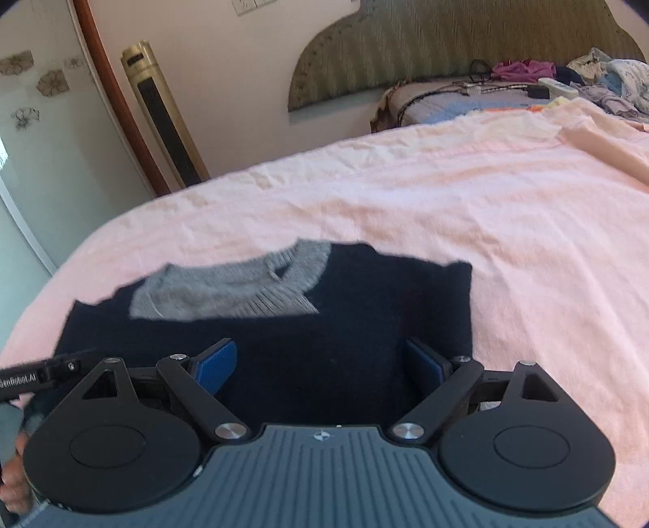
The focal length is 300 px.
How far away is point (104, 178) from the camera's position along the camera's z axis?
1.02 meters

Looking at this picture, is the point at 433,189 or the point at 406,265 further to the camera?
the point at 433,189

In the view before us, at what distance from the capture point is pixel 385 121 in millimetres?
927

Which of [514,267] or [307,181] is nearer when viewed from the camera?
[514,267]

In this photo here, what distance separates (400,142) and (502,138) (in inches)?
5.66

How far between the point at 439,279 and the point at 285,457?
148 millimetres

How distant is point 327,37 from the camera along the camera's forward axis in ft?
2.92

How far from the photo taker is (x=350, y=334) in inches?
6.40

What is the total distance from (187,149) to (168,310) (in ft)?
3.32

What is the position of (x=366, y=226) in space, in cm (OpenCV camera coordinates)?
(3.8, -3.9, 24.9)

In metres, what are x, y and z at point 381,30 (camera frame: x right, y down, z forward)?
(0.230, -0.909, 0.850)

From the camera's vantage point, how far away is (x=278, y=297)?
204 mm

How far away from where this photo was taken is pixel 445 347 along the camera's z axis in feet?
0.42

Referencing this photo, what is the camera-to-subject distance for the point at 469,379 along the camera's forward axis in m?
0.08

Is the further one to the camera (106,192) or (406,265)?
(106,192)

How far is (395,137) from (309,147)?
87.7 cm

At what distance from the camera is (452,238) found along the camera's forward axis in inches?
7.93

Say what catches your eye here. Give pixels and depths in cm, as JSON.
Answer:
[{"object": "gold tower fan", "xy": [166, 117], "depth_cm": 93.0}]
